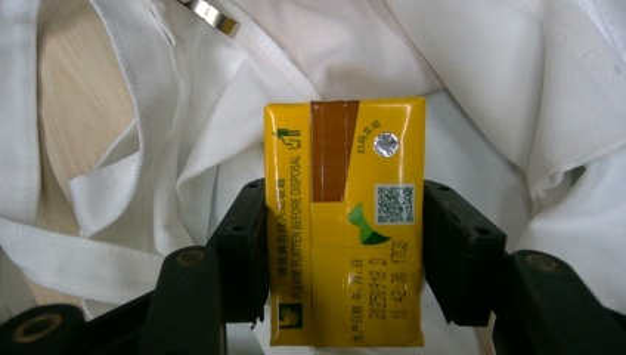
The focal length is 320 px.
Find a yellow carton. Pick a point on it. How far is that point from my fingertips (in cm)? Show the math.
Where the fingertips would meet: at (337, 196), depth ≈ 11.2 cm
Yellow carton: at (344, 147), depth ≈ 7.9 cm
Ahead = object depth - fingertip depth = 7.9 - 11.2 = -3.3 cm
Right of the fingertips ≈ -0.1 cm
Down from the fingertips ≈ -1.4 cm
Total distance = √(ahead² + right² + down²) = √((-3.3)² + (-0.1)² + (-1.4)²) = 3.6 cm
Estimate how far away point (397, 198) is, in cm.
8.0
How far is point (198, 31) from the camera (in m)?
0.157
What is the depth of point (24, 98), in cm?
17.6
